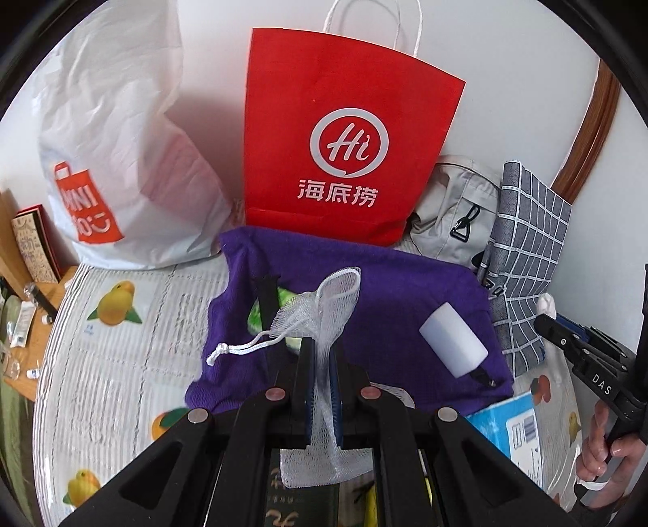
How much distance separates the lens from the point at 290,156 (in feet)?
0.802

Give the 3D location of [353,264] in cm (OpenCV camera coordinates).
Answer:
(4.3, -2.2, 32.1)

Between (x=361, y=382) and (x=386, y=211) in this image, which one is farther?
(x=386, y=211)

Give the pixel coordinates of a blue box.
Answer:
(514, 434)

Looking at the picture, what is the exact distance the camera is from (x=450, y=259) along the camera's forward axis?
36.2 cm

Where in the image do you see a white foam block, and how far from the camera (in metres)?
[454,341], 0.235 metres

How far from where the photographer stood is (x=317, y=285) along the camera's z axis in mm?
304

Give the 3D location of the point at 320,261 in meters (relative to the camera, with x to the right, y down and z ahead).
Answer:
(0.000, -0.025, 0.312)

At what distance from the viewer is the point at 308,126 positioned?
0.712ft

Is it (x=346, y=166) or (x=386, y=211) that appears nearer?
(x=346, y=166)

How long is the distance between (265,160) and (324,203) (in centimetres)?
9.0

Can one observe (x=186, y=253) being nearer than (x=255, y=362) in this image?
No

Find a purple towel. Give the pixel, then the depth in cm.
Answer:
(397,292), 32.1 cm

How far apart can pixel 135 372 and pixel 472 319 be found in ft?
1.387

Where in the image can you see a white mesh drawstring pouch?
[324,308]

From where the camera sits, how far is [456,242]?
1.128ft

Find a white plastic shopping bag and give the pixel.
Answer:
(118, 162)

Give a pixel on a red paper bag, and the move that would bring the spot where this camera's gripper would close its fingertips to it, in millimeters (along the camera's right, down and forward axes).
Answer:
[344, 146], offset (27, -179, 107)

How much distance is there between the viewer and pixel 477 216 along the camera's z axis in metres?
0.320

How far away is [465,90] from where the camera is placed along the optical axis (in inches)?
10.45

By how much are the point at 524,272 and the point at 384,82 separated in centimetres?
36.3

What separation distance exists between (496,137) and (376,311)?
417mm

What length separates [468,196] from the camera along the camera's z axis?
1.007 ft
